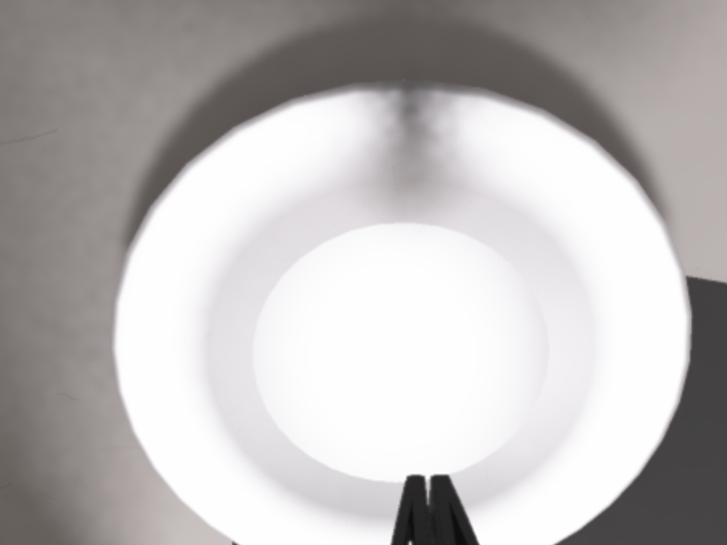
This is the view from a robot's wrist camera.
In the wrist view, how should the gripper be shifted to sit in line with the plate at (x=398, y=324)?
Left: 0.004 metres, up: 0.003 metres
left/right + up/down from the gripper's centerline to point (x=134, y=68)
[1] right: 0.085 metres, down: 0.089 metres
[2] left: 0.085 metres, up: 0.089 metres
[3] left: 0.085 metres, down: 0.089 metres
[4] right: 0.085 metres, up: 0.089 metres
2
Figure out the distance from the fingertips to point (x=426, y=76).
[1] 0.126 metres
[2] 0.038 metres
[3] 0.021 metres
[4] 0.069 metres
1
